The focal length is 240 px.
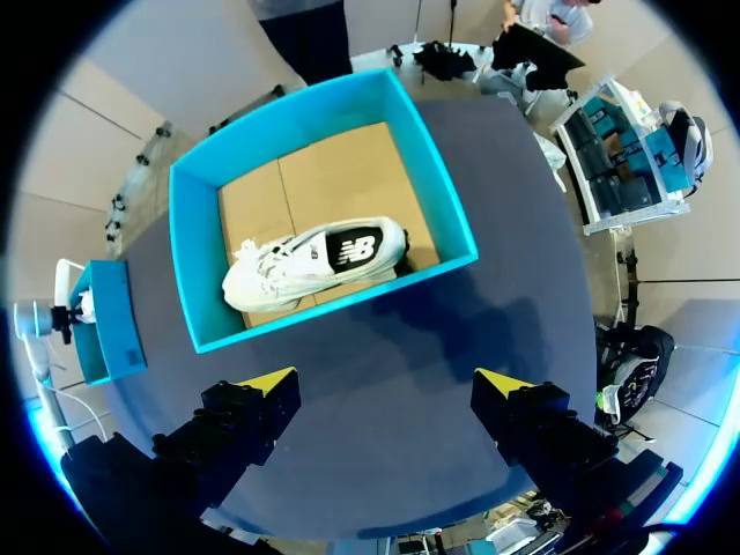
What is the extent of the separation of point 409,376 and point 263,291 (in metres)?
0.27

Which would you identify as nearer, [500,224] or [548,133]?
[500,224]

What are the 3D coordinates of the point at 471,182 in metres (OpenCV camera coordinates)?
(0.151, -0.182, 0.390)

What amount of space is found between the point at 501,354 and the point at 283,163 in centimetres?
52.3

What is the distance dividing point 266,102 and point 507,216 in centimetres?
166.0

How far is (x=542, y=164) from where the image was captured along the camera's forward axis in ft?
1.29

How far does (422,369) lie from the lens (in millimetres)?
387

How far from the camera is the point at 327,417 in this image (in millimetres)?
384

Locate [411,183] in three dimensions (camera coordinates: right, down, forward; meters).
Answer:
(0.041, -0.170, 0.385)

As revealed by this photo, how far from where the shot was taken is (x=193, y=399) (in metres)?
0.38

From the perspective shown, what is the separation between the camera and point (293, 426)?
1.260 feet

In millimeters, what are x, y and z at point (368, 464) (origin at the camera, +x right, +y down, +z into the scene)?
(-37, 356, 385)

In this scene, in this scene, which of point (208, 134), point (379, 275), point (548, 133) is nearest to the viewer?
point (379, 275)

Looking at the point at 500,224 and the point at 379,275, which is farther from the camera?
the point at 500,224

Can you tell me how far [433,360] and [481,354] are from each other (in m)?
0.09

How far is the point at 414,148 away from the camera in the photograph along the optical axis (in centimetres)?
29.6

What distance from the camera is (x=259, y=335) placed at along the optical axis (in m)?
0.38

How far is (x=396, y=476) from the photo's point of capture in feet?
1.27

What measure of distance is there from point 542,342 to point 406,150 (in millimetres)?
422

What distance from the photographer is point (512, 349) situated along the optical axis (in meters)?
0.39

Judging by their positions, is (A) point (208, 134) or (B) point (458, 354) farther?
(A) point (208, 134)

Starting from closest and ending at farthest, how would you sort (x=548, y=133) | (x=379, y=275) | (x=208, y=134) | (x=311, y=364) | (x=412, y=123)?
(x=412, y=123) → (x=379, y=275) → (x=311, y=364) → (x=208, y=134) → (x=548, y=133)

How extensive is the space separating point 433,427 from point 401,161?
0.48m
